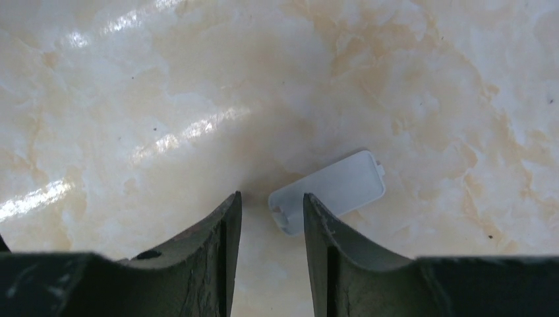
Determine whether the small white battery cover at (333, 187) is within 4.8 cm of the end-effector fingertips. Return JSON.
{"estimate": true}
